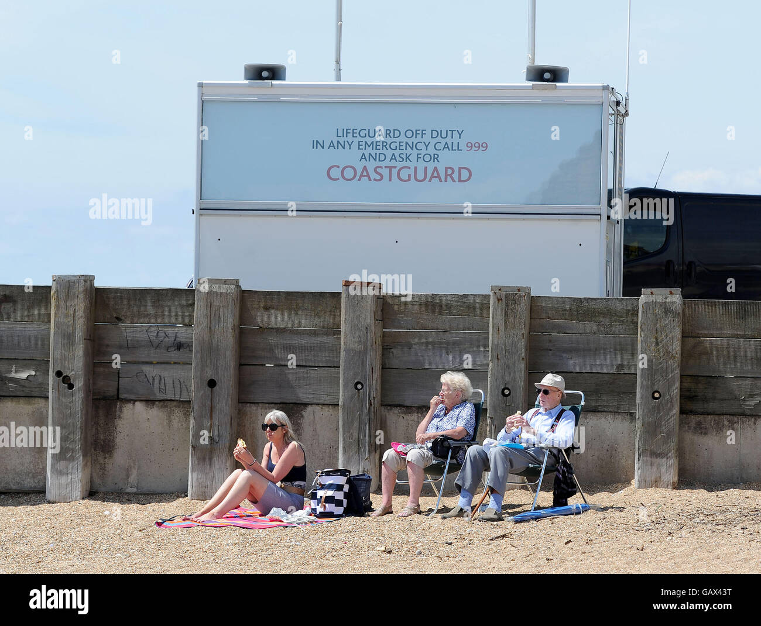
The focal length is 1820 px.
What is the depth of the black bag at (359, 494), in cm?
1336.7
